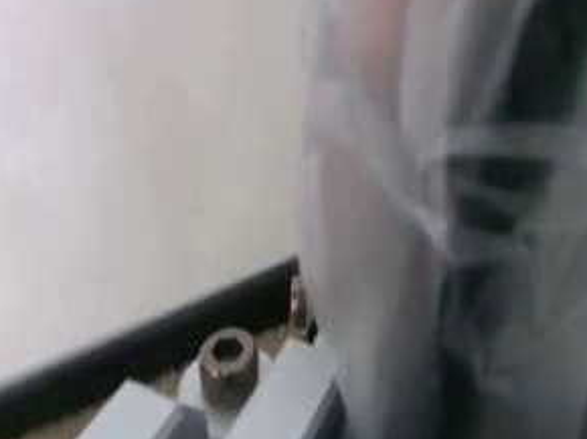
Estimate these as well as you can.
Input: For this image, determine the depth of the surface at [185, 140]. (Unit: millimetres) Just the number.
Output: 517
Input: does the surface at [130, 154] sit further than 1000 mm away from the lens
Output: no
Input: which is deeper the surface at [191, 203] or the surface at [175, 9]
Output: surface at [191, 203]
Input: I'd like to know the distance between the surface at [175, 9] and the surface at [43, 49]. (Unit: millimetres) Just the number.
Output: 95
Input: How far away does the surface at [43, 49] sit from the point where this was shot in millimetres? Just the number.
Output: 473
Input: What depth would a depth sensor at the camera report for the surface at [33, 209] in millimetres? Just the number.
Output: 531
Input: What's the straight distance from the surface at [130, 154] over to the surface at [185, 140] in millimetres? Just the number.
Output: 42
Input: Depth to the surface at [43, 164], please. (Unit: millimetres) Just the number.
Output: 514
